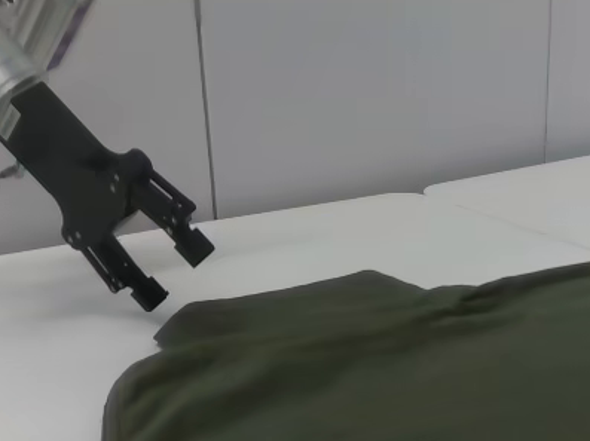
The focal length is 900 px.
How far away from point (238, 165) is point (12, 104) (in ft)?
1.114

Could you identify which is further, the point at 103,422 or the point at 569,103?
the point at 569,103

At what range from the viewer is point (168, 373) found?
482mm

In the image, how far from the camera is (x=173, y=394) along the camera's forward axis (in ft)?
1.522

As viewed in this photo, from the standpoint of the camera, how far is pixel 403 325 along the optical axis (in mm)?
538

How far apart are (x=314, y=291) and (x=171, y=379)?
16.4 cm

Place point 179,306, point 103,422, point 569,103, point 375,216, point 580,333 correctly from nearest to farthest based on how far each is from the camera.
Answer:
point 103,422
point 580,333
point 179,306
point 375,216
point 569,103

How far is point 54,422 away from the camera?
0.465m

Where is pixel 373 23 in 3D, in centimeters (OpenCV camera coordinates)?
(7.7, -19.4, 90.0)

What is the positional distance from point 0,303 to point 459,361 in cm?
34.8

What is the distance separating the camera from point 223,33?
2.763 ft

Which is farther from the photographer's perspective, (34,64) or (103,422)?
(34,64)

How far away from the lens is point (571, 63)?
1009 mm

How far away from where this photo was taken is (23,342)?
57.6cm

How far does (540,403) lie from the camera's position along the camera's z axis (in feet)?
1.432

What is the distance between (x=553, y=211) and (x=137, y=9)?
1.336ft

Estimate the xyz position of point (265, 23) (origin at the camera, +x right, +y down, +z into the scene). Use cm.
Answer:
(-2.8, -18.5, 85.5)

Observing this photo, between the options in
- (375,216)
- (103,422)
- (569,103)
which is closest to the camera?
(103,422)

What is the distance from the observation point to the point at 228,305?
1.970 feet

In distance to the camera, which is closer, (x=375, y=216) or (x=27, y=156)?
(x=27, y=156)

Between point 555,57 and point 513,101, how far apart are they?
0.219ft

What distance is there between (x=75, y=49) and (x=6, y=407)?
40.0cm

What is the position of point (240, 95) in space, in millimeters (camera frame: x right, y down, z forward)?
(-52, -119, 862)
